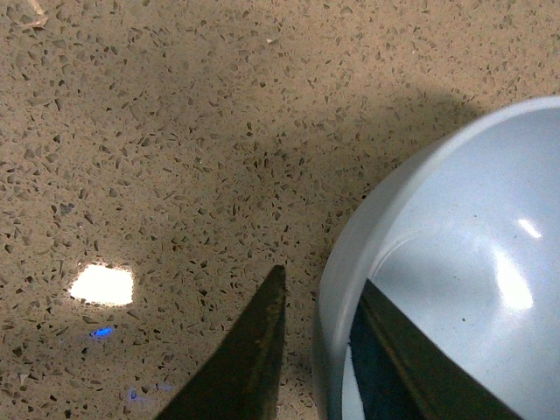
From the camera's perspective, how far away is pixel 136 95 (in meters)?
0.11

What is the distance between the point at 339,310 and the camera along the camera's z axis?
73mm

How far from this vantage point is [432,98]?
0.14 metres

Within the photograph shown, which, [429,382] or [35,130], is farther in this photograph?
[35,130]

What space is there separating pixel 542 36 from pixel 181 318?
0.20 meters

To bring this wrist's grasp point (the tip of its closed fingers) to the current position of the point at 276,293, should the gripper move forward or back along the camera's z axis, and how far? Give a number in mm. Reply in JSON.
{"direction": "back", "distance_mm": 18}

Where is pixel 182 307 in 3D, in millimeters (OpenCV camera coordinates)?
(-32, 30, 113)

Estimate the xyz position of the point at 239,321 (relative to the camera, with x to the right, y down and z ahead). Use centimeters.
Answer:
(-0.9, 2.3, 7.5)

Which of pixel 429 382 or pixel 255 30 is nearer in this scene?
pixel 429 382

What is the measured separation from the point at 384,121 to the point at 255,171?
2.15 inches

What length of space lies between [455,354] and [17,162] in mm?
165

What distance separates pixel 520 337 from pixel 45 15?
0.20 metres

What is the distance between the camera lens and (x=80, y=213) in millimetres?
104

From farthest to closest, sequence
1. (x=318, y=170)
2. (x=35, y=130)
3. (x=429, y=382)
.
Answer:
1. (x=318, y=170)
2. (x=35, y=130)
3. (x=429, y=382)

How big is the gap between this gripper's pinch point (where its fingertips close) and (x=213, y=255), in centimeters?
3.6

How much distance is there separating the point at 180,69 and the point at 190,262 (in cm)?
6.2

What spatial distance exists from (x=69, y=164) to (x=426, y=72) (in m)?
0.13

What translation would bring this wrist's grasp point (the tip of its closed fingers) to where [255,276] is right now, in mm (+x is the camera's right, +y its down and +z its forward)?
(-19, 3, 19)

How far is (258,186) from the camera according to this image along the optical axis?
120 mm

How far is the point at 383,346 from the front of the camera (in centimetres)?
7.2

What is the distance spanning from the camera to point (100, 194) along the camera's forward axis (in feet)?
0.35

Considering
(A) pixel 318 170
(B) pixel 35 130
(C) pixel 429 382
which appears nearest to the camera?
(C) pixel 429 382

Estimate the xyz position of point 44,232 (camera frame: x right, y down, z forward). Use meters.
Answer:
(-0.069, 0.005, 0.101)

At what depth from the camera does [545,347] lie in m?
0.14

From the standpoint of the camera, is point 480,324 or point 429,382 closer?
point 429,382

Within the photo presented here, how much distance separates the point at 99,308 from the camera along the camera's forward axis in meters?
0.11

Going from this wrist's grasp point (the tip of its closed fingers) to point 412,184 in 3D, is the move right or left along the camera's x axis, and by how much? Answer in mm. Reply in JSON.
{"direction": "right", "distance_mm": 18}
